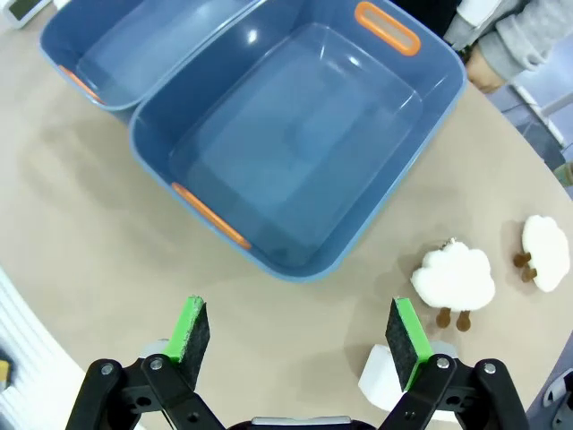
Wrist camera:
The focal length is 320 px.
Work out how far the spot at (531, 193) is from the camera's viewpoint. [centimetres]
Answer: ~35.0 centimetres
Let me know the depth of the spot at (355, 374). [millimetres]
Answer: ~311 millimetres
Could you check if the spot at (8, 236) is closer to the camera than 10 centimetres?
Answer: nope
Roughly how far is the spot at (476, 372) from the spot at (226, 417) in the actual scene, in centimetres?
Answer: ~29.8 centimetres
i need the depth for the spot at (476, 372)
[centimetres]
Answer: ~8.1 centimetres
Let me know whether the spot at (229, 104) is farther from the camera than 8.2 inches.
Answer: yep
